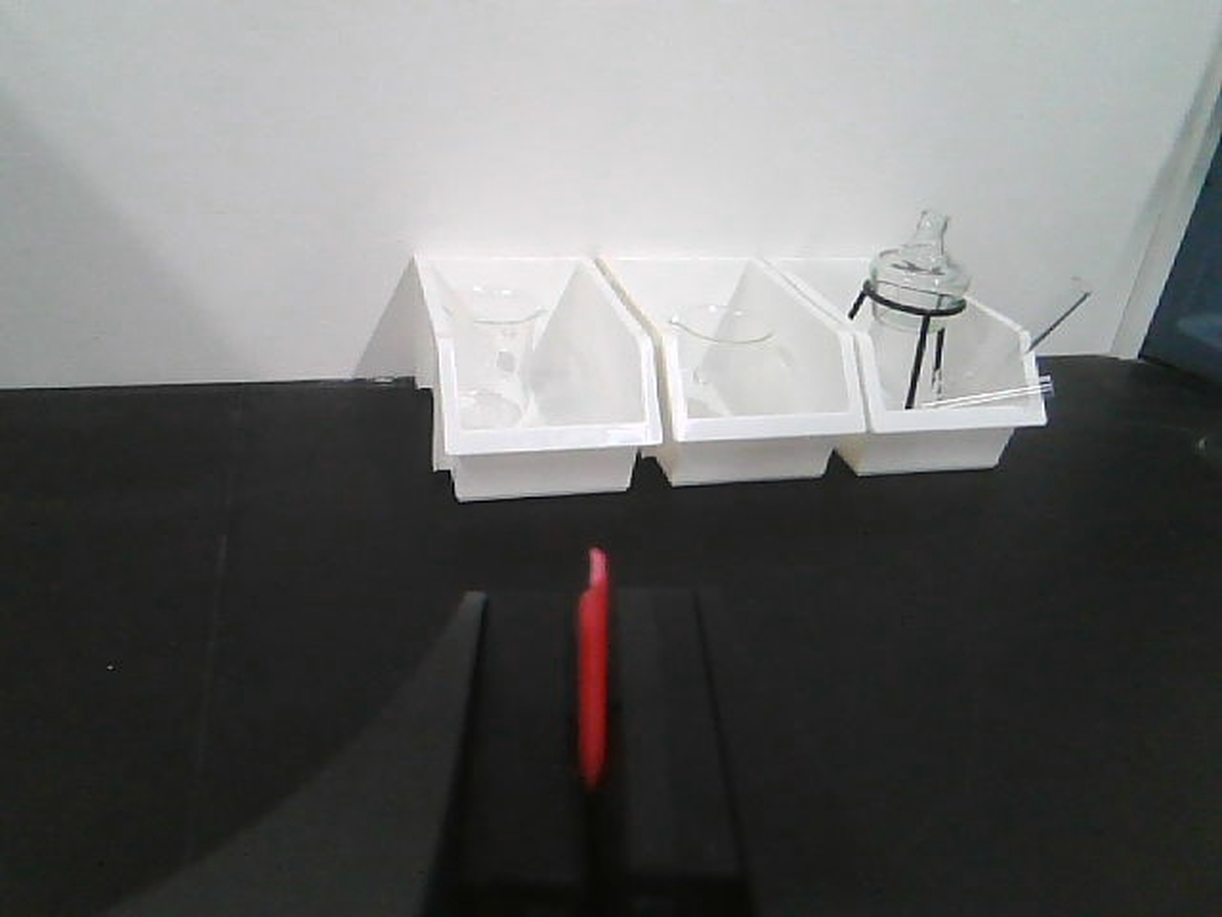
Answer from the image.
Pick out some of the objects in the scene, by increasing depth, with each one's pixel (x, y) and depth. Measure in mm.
1. white plastic bin: [898, 440], 736 mm
2. white plastic bin: [779, 411], 764 mm
3. white plastic bin: [585, 371], 768 mm
4. clear glass beaker: [495, 327], 784 mm
5. clear glass beaker: [732, 362], 840 mm

